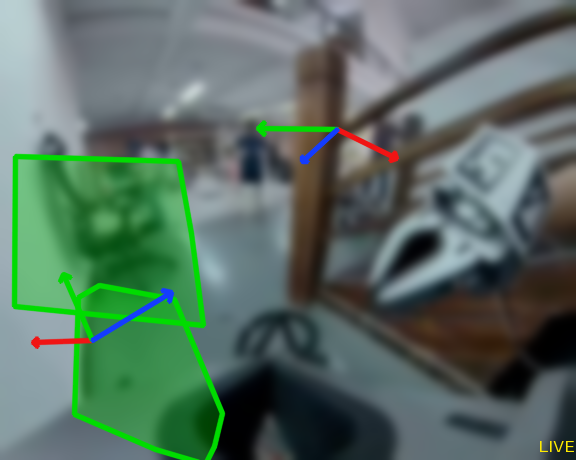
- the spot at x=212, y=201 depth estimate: 4.50 meters
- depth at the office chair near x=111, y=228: 0.98 meters
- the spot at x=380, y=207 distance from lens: 3.50 meters
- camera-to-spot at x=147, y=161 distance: 2.22 meters
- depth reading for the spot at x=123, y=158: 3.66 meters
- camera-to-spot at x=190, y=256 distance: 1.68 meters
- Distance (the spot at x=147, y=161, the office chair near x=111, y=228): 1.70 meters
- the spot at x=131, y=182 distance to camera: 3.85 meters
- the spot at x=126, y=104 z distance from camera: 3.87 meters
